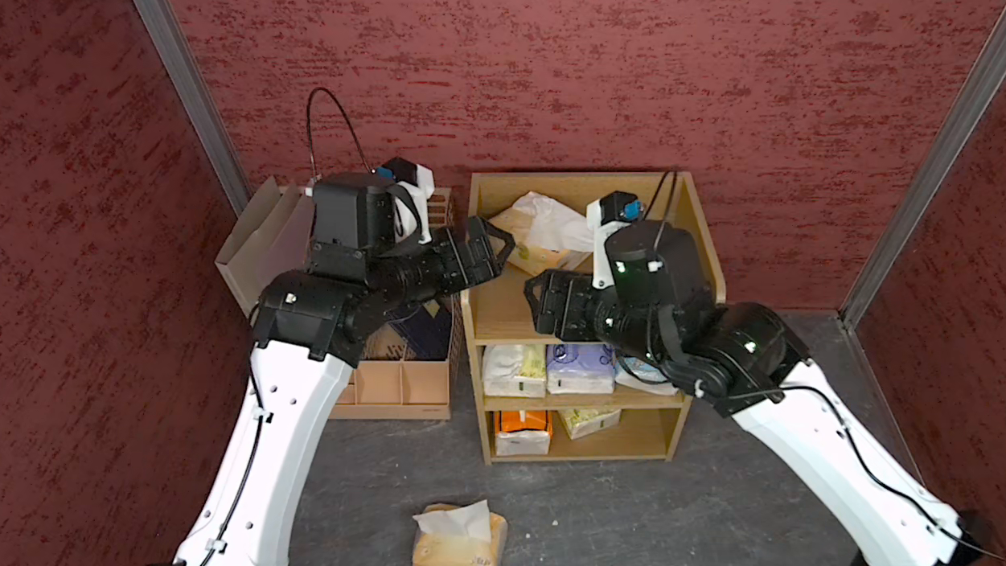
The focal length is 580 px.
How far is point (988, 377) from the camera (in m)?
0.894
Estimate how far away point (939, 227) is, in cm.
100.5
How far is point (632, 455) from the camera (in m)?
0.995
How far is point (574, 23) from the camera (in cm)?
82.7
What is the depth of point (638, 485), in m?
0.982
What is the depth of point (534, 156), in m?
0.994
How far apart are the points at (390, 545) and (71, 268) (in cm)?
55.5
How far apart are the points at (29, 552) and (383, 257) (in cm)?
51.5
